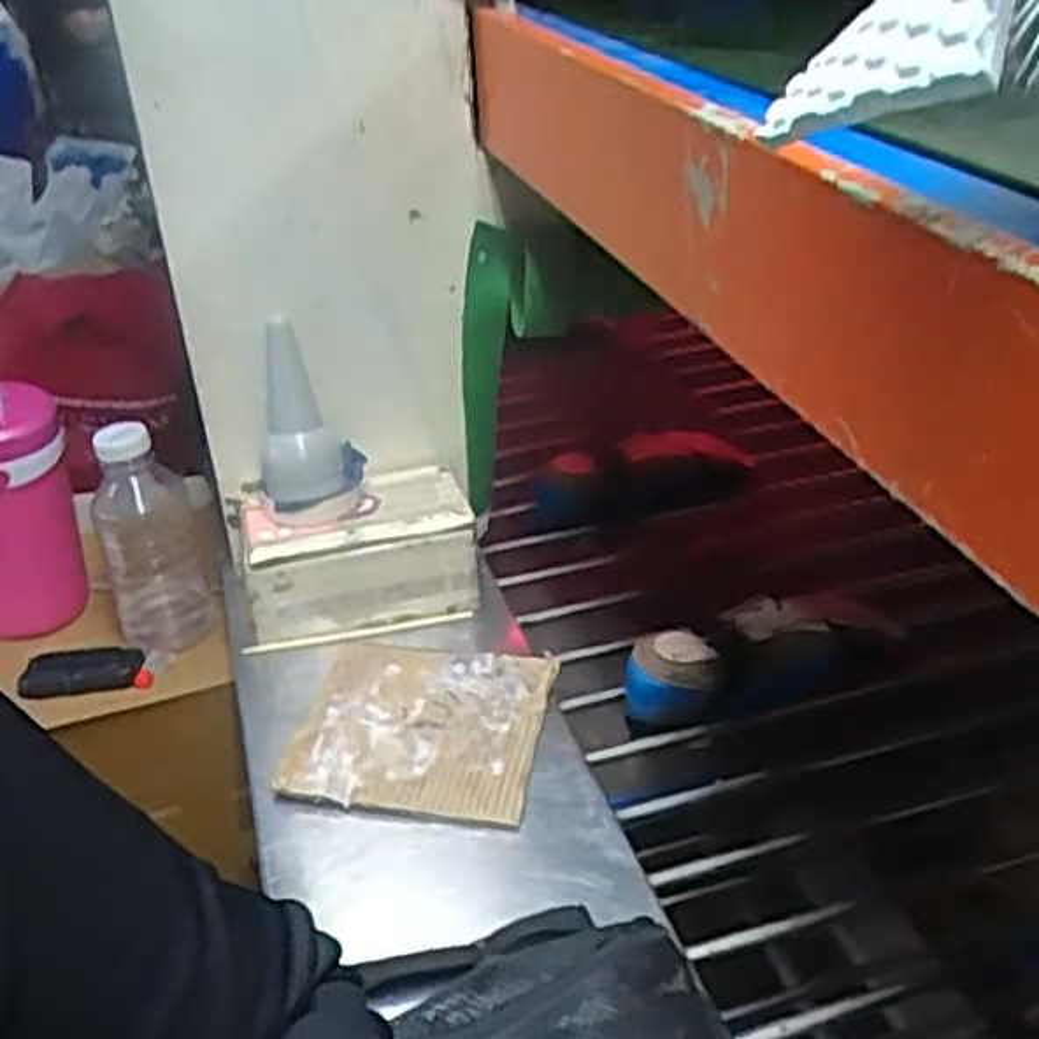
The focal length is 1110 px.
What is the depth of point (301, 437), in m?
0.876
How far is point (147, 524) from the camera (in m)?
1.024
